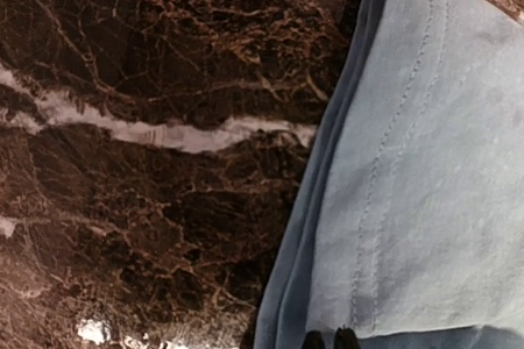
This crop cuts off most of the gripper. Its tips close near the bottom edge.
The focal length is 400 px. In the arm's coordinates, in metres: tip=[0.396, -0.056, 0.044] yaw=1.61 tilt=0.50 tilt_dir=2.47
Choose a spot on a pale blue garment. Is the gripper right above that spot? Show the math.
Pale blue garment: at (493, 220)
Where the gripper would land: (315, 322)
Offset right in the picture ~ 0.064 m
Offset up in the picture ~ 0.022 m
Picture right, in the arm's axes = (cos(yaw), sin(yaw)) = (cos(1.61), sin(1.61)) = (-0.039, 0.999)
Picture up, in the arm's axes = (-sin(yaw), cos(yaw)) = (-0.999, -0.039)
Move = offset right * picture right + offset up * picture up = 0.064 * (-0.039, 0.999) + 0.022 * (-0.999, -0.039) = (-0.024, 0.063) m
New position = tip + move = (0.396, -0.056) + (-0.024, 0.063) = (0.372, 0.007) m
Distance to move = sqrt((-0.024)**2 + 0.063**2) = 0.067 m
Lined up (within 0.02 m)? 0.067 >= 0.02, so no
